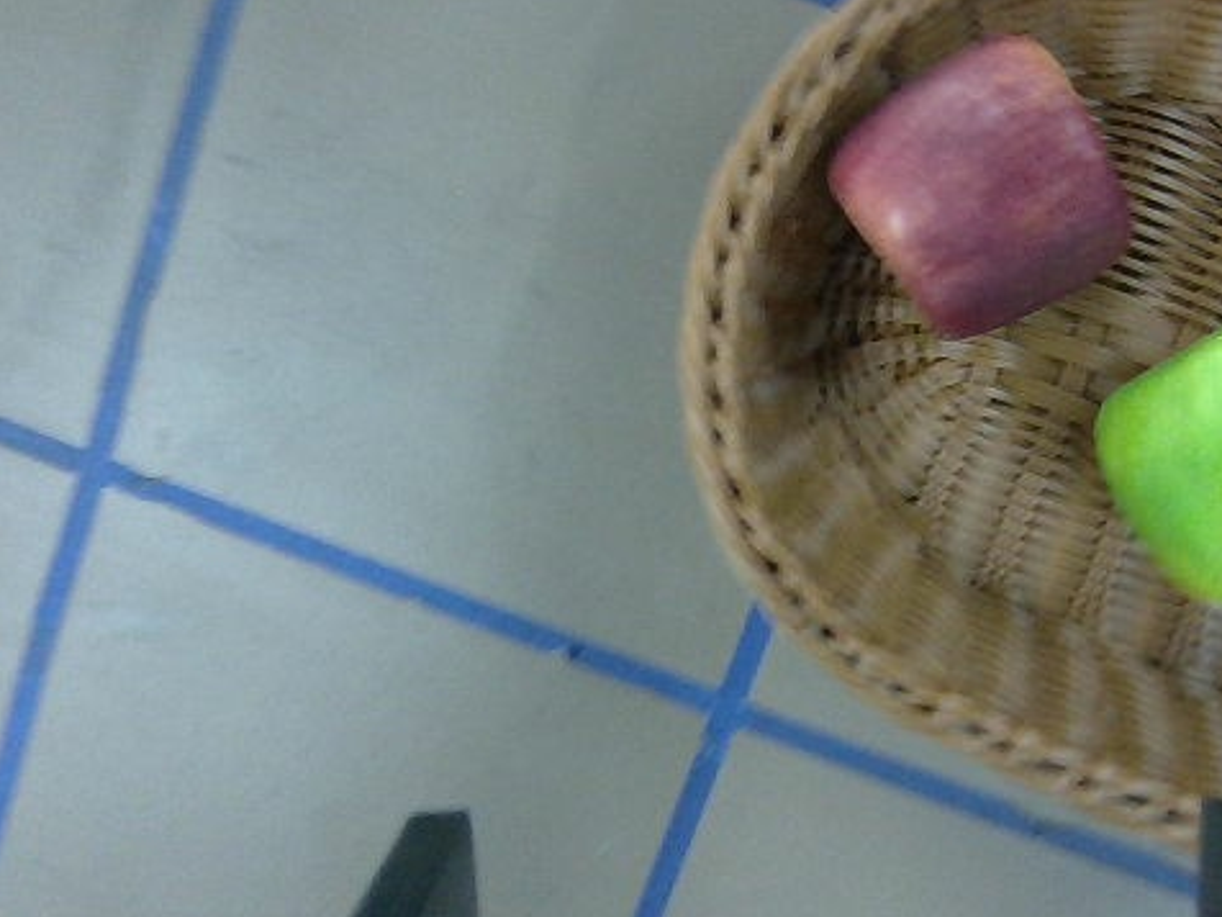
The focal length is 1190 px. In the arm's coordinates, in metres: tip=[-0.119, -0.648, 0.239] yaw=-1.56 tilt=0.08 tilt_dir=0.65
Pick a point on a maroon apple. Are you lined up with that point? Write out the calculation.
Maroon apple: pixel (979, 183)
Spot straight below the gripper: (818, 581)
Error right in the image: about 0.043 m
Error up in the image: about 0.106 m
Image right, in the arm's axes = (cos(yaw), sin(yaw)) = (cos(-1.56), sin(-1.56)) = (0.011, -1.000)
Image up, in the arm's axes = (-sin(yaw), cos(yaw)) = (1.000, 0.011)
Move = error right * image right + error up * image up = 0.043 * (0.011, -1.000) + 0.106 * (1.000, 0.011) = (0.106, -0.042) m
New position = tip + move = (-0.119, -0.648) + (0.106, -0.042) = (-0.013, -0.690) m
Distance to move = sqrt(0.106^2 + (-0.042)^2) = 0.114 m
Lined up (within 0.02 m)? 0.114 >= 0.02, so no
